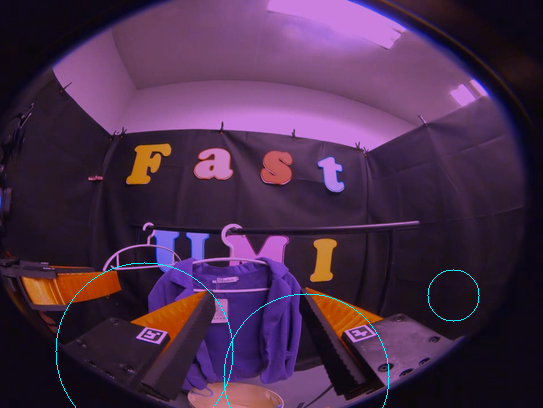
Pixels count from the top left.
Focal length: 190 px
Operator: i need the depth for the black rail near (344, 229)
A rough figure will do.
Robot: roughly 0.36 m
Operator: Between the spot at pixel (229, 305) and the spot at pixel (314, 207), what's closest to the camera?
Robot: the spot at pixel (229, 305)
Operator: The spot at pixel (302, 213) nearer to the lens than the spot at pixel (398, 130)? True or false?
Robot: true
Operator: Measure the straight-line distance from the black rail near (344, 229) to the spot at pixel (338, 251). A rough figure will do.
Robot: roughly 0.75 m
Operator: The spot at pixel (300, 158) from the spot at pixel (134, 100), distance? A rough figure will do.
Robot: roughly 2.01 m
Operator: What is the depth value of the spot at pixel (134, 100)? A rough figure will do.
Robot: roughly 1.27 m
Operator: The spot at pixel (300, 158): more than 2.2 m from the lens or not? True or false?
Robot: false
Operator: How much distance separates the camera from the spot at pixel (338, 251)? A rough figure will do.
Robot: roughly 1.01 m
